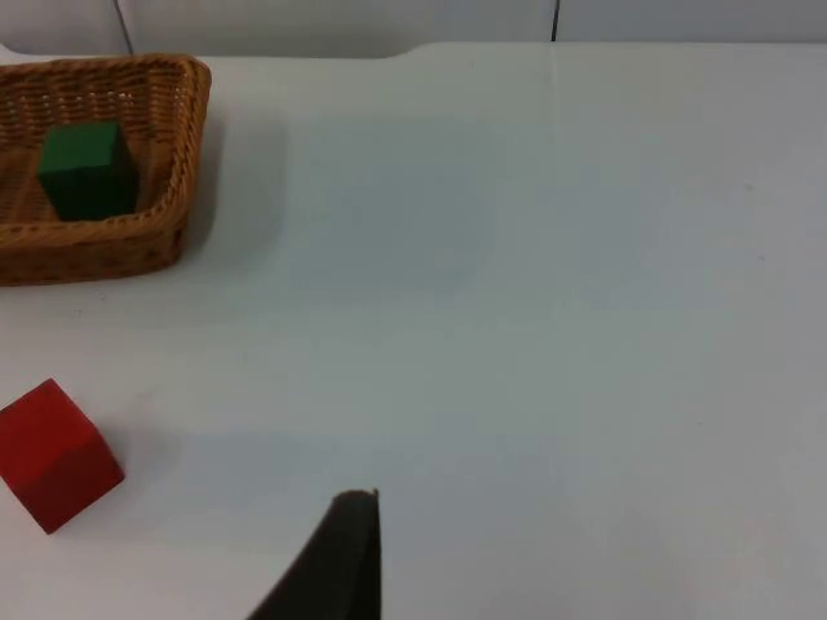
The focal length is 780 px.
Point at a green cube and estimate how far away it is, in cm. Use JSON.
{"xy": [87, 173], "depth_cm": 52.6}
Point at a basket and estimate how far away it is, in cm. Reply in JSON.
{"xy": [157, 93], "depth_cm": 60.8}
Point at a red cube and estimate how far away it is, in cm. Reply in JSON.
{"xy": [58, 465], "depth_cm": 39.7}
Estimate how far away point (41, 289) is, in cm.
53.8
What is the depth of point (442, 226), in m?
0.570
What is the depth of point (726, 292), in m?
0.522
